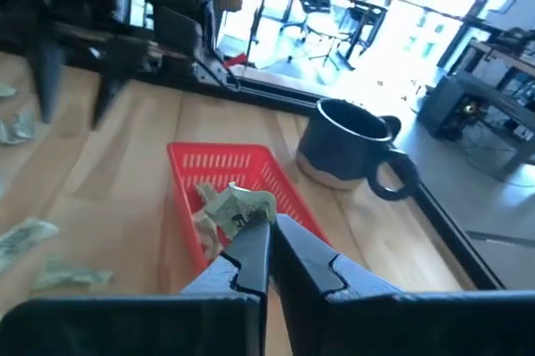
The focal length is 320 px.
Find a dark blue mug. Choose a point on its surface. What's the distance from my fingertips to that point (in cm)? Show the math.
Where the fingertips would meet: pixel (277, 231), depth ~ 10.9 cm
Dark blue mug: pixel (344, 148), depth ~ 39.2 cm
Forward = object depth - fingertip depth = 39.2 - 10.9 = 28.3 cm
Right of the fingertips ~ 10.8 cm
Down from the fingertips ~ -5.2 cm
Distance = sqrt(forward**2 + right**2 + down**2) = sqrt(28.3**2 + 10.8**2 + (-5.2)**2) = 30.7 cm
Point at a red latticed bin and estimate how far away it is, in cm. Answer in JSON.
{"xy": [219, 163], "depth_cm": 34.3}
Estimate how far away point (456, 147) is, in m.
3.02
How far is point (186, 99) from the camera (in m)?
0.52
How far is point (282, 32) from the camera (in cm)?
385.7
